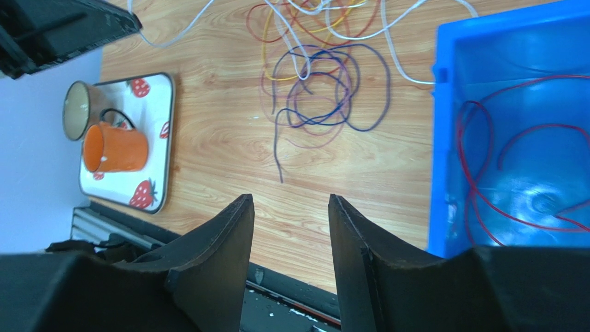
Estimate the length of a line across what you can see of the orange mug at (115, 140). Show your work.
Real size ≈ 11.3 cm
Endpoints: (84, 140), (146, 140)
Size in pixels = 146 − 84 = 62 px
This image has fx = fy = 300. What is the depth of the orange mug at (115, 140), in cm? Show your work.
Distance = focal length × real size ÷ size in pixels = 300 × 11.3 ÷ 62 = 54.7 cm
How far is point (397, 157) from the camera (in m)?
0.326
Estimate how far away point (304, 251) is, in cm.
38.6
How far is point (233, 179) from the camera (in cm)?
46.2
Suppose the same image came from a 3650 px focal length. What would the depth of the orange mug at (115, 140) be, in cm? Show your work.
Distance = focal length × real size ÷ size in pixels = 3650 × 11.3 ÷ 62 = 665.2 cm
